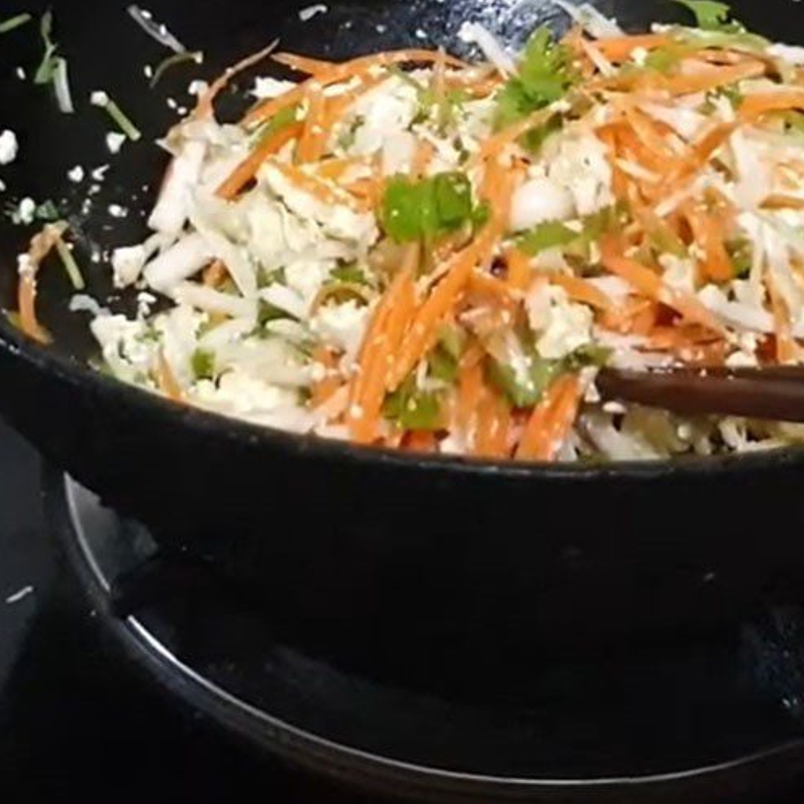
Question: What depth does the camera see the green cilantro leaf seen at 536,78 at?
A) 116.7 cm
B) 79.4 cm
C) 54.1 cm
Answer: B

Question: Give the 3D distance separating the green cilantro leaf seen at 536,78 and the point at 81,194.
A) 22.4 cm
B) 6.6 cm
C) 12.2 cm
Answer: C

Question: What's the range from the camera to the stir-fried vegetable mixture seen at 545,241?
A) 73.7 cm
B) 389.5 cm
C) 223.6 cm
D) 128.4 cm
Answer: A

